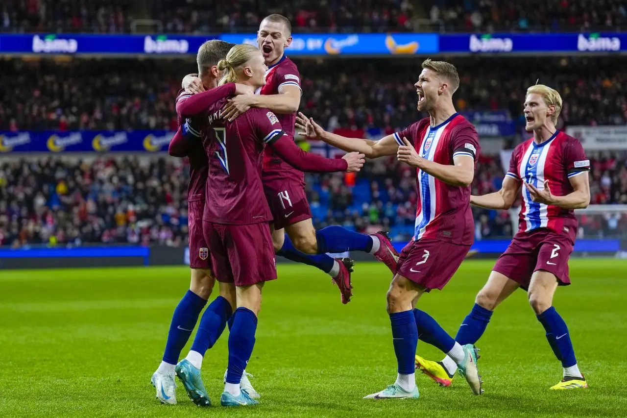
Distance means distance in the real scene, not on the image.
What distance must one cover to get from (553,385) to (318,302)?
16751 millimetres

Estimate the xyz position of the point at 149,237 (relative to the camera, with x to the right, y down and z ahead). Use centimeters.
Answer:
(-611, 106, 5850)

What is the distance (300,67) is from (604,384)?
61574 mm

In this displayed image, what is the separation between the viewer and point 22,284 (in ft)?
127

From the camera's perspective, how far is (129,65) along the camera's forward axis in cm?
7069

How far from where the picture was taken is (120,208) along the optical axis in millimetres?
60250

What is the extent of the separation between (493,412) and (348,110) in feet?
194

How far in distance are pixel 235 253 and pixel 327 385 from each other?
2264mm

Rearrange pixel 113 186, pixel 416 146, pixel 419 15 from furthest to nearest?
1. pixel 419 15
2. pixel 113 186
3. pixel 416 146

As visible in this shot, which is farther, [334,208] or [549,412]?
[334,208]

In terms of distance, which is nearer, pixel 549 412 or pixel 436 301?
pixel 549 412

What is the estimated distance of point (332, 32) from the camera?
66.7 m

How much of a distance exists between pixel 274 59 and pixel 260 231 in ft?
7.10

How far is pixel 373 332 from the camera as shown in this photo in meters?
20.3

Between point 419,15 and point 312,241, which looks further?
point 419,15

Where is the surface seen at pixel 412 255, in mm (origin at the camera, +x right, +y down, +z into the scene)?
(728, 338, 11523)

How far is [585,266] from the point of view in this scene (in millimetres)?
48594

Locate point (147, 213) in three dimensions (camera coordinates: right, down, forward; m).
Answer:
(-6.32, 0.19, 59.87)

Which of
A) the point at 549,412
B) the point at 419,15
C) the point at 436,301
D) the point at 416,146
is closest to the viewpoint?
the point at 549,412

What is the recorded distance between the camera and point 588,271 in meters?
44.2

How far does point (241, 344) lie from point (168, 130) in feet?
177

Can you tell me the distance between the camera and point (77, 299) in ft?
102

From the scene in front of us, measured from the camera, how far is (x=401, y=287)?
1149 cm
